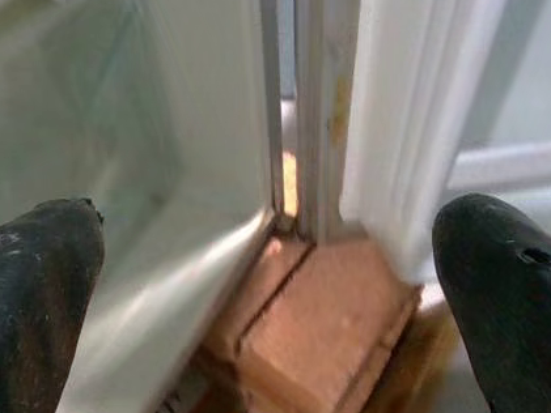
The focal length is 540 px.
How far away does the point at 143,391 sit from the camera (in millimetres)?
369

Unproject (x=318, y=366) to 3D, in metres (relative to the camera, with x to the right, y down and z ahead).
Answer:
(0.035, 0.131, 0.436)

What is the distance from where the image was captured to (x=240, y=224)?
1.480 feet

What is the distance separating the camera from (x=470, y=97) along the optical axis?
9.34 inches

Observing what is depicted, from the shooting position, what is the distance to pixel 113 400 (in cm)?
36.4

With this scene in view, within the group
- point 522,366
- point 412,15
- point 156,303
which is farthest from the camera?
point 156,303

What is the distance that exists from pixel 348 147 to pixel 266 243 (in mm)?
152

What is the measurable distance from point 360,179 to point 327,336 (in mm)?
147

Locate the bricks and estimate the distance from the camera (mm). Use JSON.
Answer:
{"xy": [318, 337], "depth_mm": 450}

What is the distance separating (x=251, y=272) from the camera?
47.9 centimetres

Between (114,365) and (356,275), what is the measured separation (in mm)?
223

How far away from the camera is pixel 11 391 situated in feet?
0.204

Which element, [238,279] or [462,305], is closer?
[462,305]

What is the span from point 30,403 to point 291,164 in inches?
13.66

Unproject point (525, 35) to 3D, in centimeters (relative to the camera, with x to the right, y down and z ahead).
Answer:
(14.4, -9.8, 31.1)

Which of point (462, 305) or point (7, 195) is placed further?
point (7, 195)

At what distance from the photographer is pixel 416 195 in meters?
0.301

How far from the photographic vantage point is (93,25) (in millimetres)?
302
